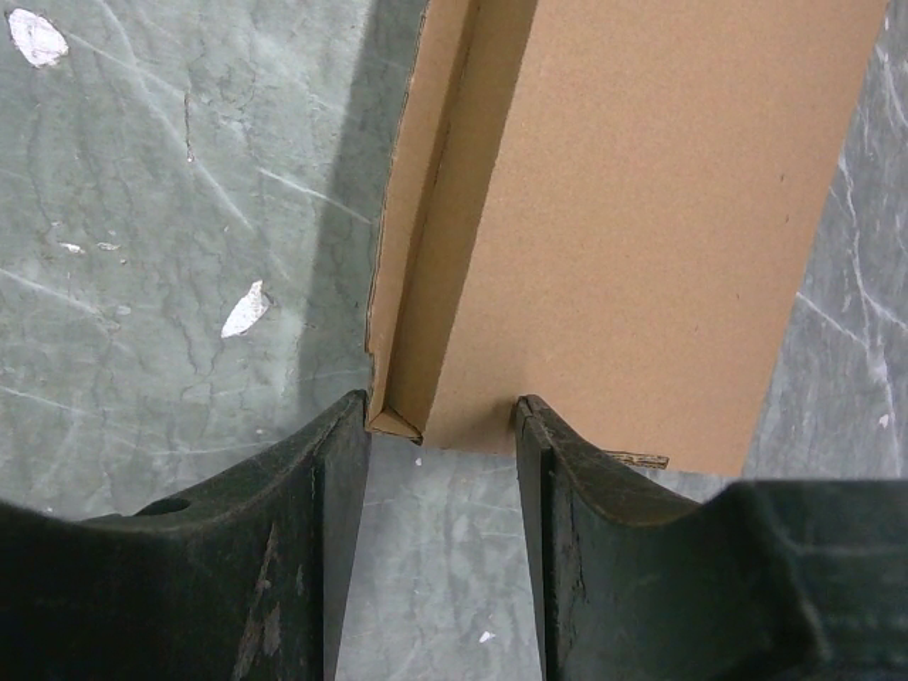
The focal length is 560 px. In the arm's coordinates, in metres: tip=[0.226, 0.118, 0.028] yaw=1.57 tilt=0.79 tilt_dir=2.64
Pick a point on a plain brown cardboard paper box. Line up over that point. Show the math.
Plain brown cardboard paper box: at (613, 166)
Going straight down, the gripper lands at: (453, 399)
Offset right in the picture ≈ 0.044 m
Offset up in the picture ≈ 0.061 m
Picture right, in the arm's axes = (cos(yaw), sin(yaw)) = (cos(1.57), sin(1.57)) = (0.001, 1.000)
Picture up, in the arm's axes = (-sin(yaw), cos(yaw)) = (-1.000, 0.001)
Move = offset right × picture right + offset up × picture up = 0.044 × (0.001, 1.000) + 0.061 × (-1.000, 0.001) = (-0.061, 0.044) m
Goal = tip + move = (0.226, 0.118) + (-0.061, 0.044) = (0.165, 0.162) m
Distance to move = √((-0.061)² + 0.044²) = 0.075 m
Lined up before moving (within 0.02 m)? 0.075 ≥ 0.02, so no
